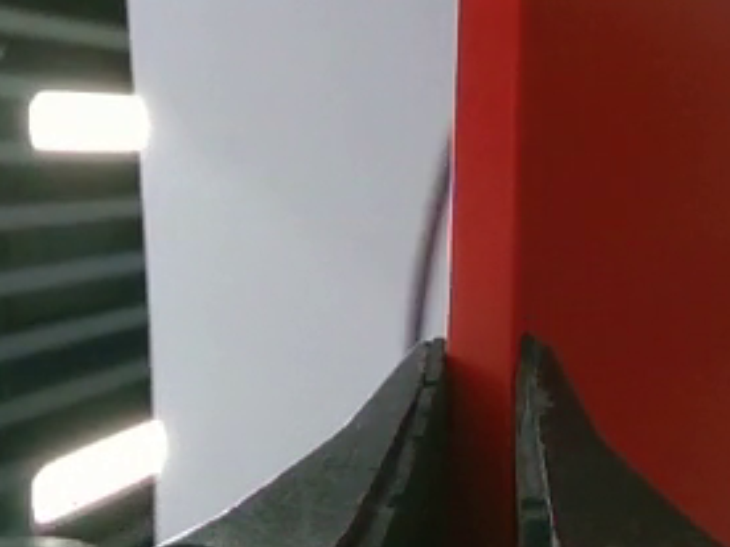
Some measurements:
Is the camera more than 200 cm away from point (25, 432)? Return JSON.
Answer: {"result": true}
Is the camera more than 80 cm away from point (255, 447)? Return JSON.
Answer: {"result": true}
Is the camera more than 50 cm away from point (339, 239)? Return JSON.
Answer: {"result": true}
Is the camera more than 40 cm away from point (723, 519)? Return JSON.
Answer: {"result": false}
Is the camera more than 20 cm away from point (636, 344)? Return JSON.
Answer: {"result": false}
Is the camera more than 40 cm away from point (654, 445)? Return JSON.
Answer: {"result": false}
